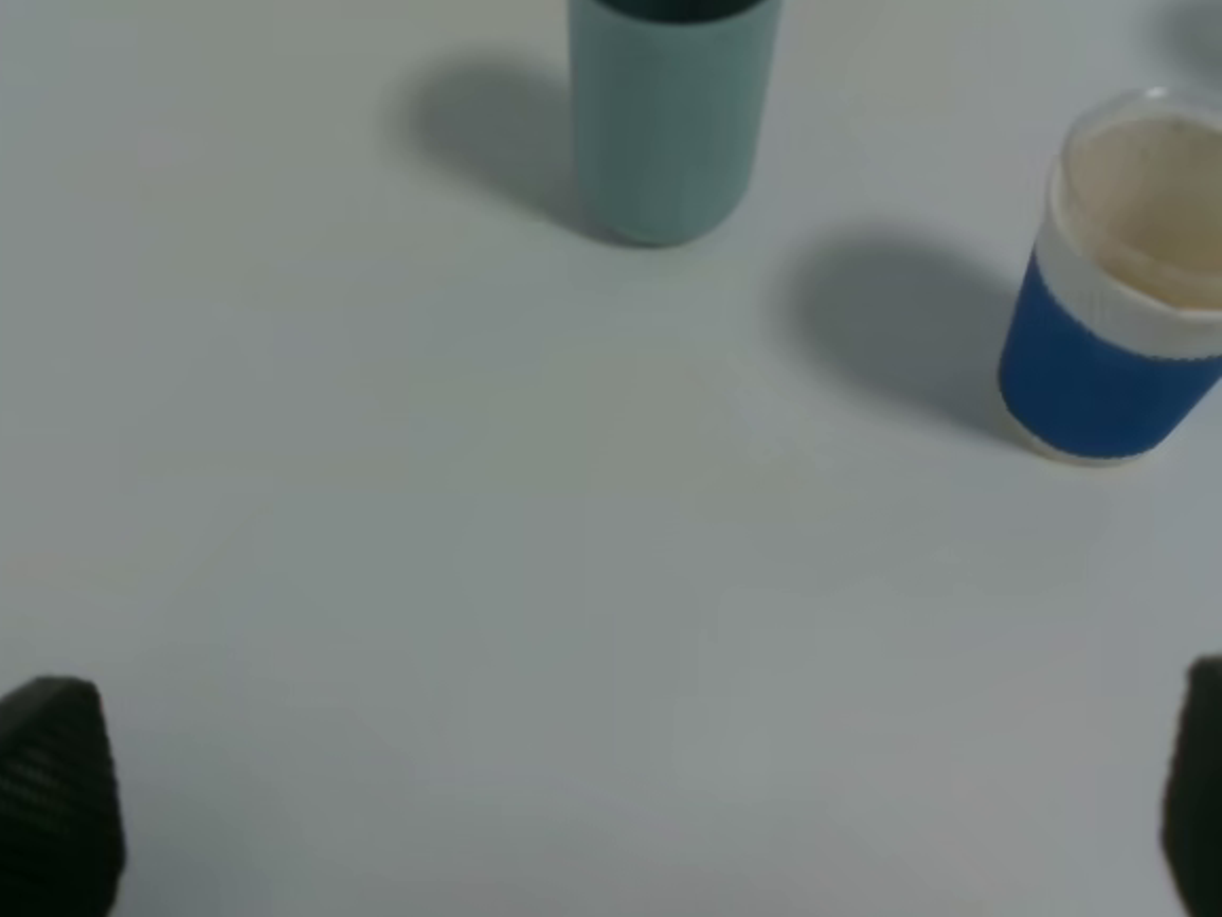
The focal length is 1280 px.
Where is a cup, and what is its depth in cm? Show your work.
Position in the image: (663, 162)
Edge pixels: (572, 98), (763, 98)
Apparent span = 763 − 572 = 191 px
Physical span ≈ 6.0 cm
Depth = focal length × physical span / apparent span = 1280 × 6.0 / 191 = 40.2 cm
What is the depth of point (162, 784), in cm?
34.5
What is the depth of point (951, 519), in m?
0.384
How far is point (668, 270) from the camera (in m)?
0.438
